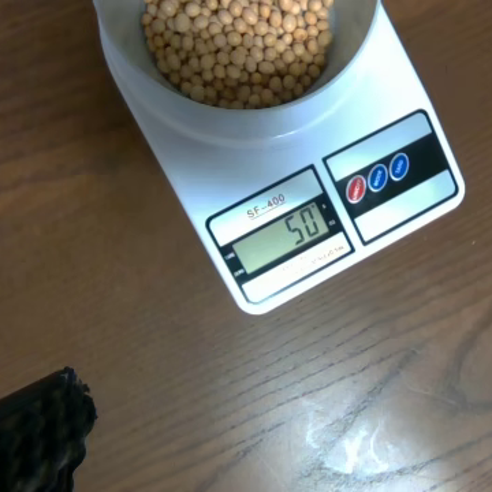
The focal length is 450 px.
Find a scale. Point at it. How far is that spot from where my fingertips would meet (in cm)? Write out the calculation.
Where the fingertips would meet: pixel (301, 404), depth ≈ 9.5 cm
Scale: pixel (312, 178), depth ≈ 24.7 cm
Ahead = object depth - fingertip depth = 24.7 - 9.5 = 15.2 cm
Right of the fingertips ≈ 0.4 cm
Down from the fingertips ≈ -7.2 cm
Straight-line distance = √(ahead² + right² + down²) = √(15.2² + 0.4² + (-7.2)²) = 16.8 cm
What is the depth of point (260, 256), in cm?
24.6
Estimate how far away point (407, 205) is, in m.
0.259
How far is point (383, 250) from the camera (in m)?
0.274
